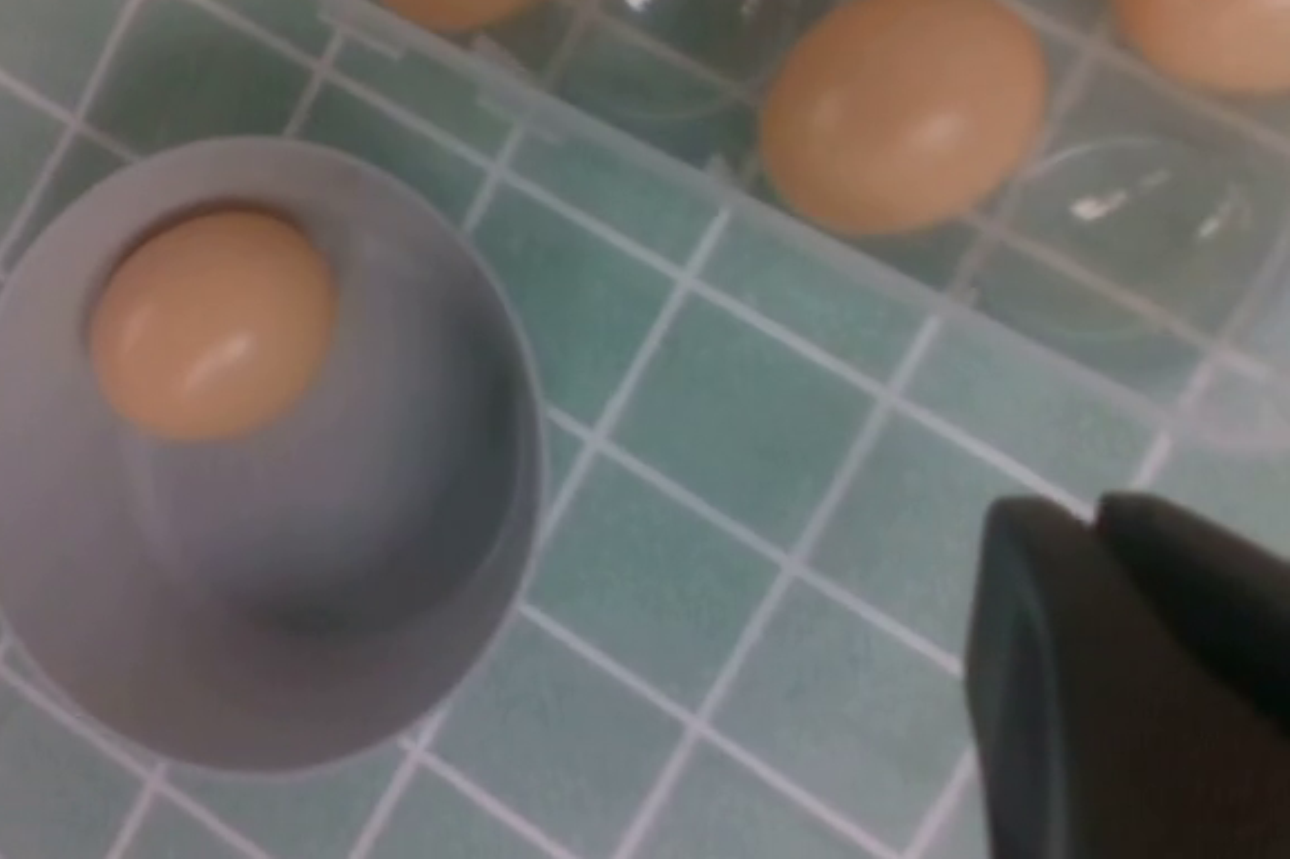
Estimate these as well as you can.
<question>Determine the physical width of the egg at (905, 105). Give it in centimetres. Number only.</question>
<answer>5</answer>
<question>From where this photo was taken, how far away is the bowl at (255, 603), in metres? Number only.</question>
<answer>0.31</answer>
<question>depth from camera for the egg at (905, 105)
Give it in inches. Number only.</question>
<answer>10</answer>
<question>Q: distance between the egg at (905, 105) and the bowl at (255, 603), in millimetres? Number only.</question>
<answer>177</answer>
